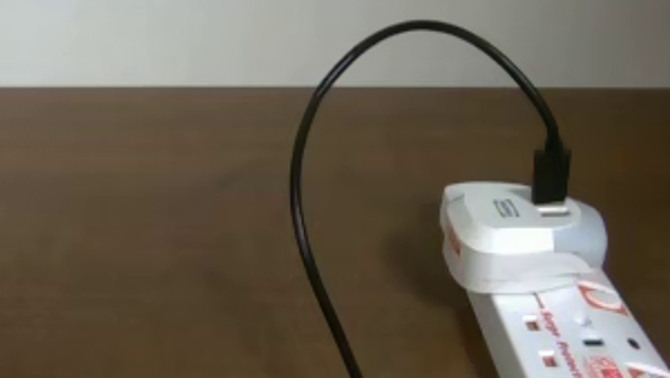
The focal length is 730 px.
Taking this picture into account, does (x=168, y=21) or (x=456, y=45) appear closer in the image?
(x=168, y=21)

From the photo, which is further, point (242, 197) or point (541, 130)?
point (541, 130)

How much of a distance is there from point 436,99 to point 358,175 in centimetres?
15.0

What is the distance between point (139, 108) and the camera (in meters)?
0.576

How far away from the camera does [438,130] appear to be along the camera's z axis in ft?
1.883

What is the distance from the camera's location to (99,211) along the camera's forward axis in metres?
0.442

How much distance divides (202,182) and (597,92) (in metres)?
0.363

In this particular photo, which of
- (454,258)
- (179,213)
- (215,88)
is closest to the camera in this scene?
(454,258)

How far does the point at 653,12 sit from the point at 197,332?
0.480 metres

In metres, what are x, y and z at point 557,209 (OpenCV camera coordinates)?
(0.103, 0.009, 0.369)

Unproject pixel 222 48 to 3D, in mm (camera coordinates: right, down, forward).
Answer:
(-96, -119, 605)

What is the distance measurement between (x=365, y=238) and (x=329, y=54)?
0.230m

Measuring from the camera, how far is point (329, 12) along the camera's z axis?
1.975 ft

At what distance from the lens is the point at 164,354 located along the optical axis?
0.341 meters

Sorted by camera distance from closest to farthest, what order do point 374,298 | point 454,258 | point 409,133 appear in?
point 454,258, point 374,298, point 409,133

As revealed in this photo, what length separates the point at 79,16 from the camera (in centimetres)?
57.4

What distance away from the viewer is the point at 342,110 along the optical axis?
596 mm

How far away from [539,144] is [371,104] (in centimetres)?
13.3

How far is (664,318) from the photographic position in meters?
0.404

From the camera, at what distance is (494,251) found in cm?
35.0

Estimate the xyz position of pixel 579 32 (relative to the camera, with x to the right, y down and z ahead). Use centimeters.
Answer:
(19.8, -13.0, 64.0)

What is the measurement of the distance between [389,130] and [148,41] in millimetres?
213

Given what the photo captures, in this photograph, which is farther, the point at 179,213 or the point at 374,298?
the point at 179,213
